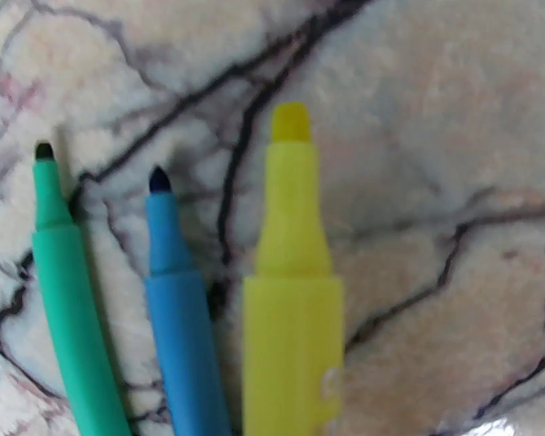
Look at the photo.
**Question:** I want to know how far the blue pen at (177, 304) is from the camera.
[A] 6 centimetres [B] 10 centimetres [C] 3 centimetres
**Answer:** B

**Question:** Could you work out the distance between pixel (498, 238) and the green pen at (72, 304)?
[A] 11 centimetres [B] 16 centimetres
**Answer:** A

**Question:** Estimate the distance from the camera to the green pen at (72, 304).
[A] 11 centimetres [B] 17 centimetres [C] 7 centimetres
**Answer:** A

**Question:** Distance of pixel (238, 426) from the lens?
[A] 11 centimetres [B] 18 centimetres
**Answer:** A

